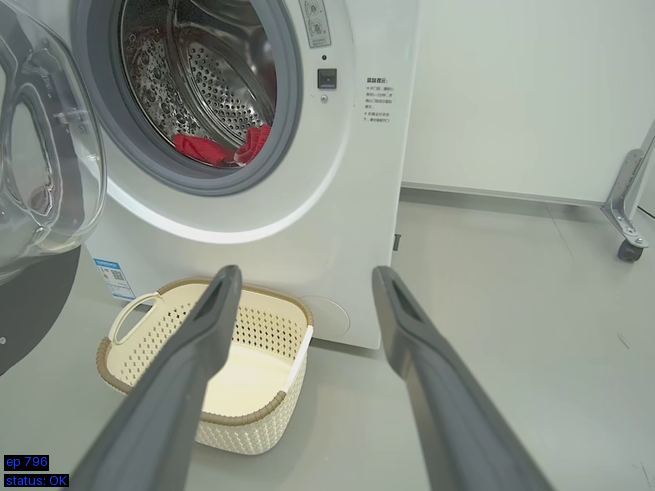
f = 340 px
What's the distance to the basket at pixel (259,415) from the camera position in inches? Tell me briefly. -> Approximately 14.8 inches.
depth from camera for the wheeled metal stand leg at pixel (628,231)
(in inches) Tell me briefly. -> 35.3 inches.
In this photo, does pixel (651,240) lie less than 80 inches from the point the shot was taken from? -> yes
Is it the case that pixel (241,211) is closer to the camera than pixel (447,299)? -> yes
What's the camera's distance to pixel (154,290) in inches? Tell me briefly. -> Somewhere near 24.9 inches.
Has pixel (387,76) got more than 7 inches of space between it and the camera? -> yes
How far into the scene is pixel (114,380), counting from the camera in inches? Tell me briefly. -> Close to 15.4 inches.
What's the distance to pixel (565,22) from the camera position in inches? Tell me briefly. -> Roughly 31.7 inches from the viewpoint.
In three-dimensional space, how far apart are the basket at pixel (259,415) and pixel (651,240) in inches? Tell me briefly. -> Just about 45.6 inches.
